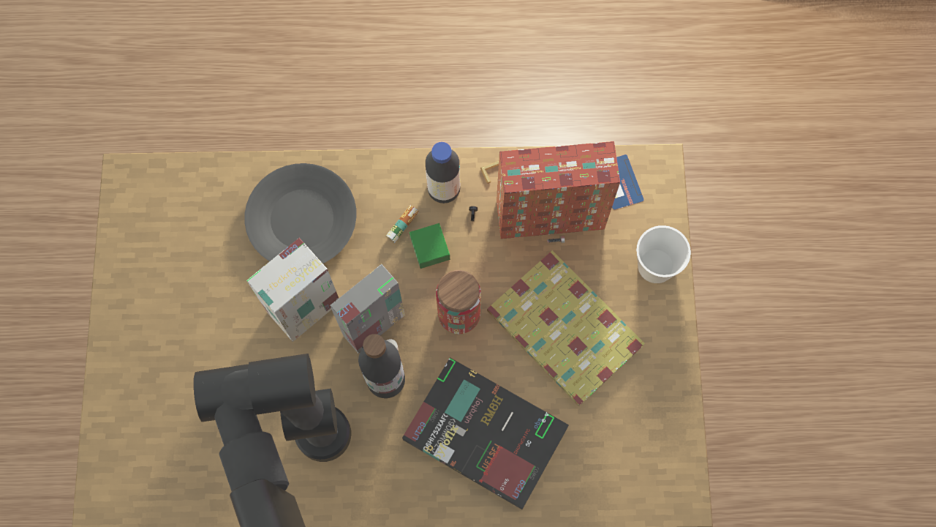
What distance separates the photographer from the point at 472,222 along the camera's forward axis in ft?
6.142

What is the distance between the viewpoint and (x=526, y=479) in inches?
67.89

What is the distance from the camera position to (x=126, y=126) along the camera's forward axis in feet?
9.176

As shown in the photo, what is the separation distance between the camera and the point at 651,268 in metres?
1.844

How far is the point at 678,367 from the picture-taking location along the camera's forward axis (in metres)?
1.799

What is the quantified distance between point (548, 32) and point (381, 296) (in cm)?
140.9

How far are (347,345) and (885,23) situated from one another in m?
1.778

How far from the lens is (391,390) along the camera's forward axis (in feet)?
5.707

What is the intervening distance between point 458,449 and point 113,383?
0.546 metres

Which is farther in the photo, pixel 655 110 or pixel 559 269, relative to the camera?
pixel 655 110

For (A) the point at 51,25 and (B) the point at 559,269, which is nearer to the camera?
(B) the point at 559,269

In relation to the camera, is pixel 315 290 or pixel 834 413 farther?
pixel 834 413

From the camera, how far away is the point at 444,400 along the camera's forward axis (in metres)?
1.760

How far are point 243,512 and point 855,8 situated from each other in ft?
7.213

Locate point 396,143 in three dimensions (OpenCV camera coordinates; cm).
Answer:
(-17.2, -28.8, 278.1)

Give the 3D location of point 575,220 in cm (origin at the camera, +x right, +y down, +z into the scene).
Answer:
(16.9, -6.7, 181.2)

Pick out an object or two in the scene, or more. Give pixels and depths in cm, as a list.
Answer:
- box (368, 307): 164.7 cm
- cup (662, 253): 185.1 cm

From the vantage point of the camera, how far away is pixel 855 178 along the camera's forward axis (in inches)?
108.32
